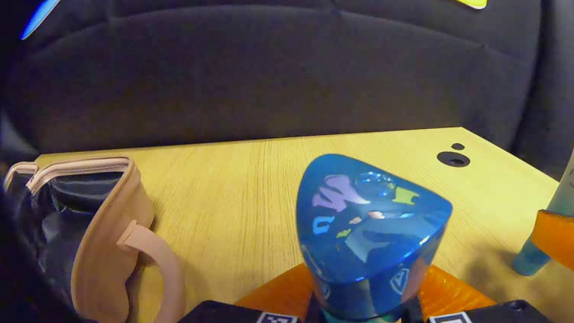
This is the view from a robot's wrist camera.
From where this photo was taken, how far away is the point at (256, 276) (mm)? Roughly is fine. Digits only.
193
Roughly how much farther back than the point at (482, 303) is the point at (222, 280) (mm)? Roughly is fine. Digits only.
131
Could you estimate how far the point at (494, 311) is from the camera (mm)? Roughly is fine. Digits only.
48
Less than 460 mm between the lens and the point at (258, 83)? Yes or no?
yes
depth from camera for the point at (175, 76)
(Unit: mm) Roughly is fine. Digits only.
330
How far away does the point at (443, 11) sit from the point where this was shot (mm)? Roughly is fine. Digits only.
268
